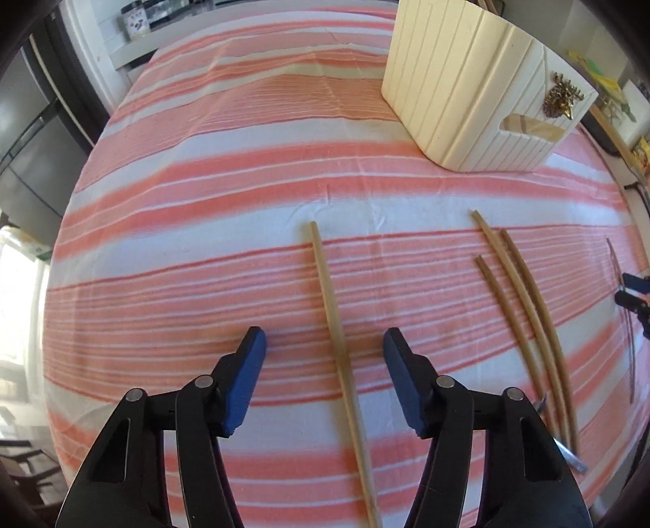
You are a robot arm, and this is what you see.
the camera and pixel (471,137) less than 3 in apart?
no
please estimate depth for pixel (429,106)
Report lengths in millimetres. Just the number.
136
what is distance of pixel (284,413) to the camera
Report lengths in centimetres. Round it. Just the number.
11
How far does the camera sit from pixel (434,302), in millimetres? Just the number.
126
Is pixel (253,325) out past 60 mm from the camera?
yes
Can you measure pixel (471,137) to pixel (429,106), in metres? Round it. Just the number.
0.04
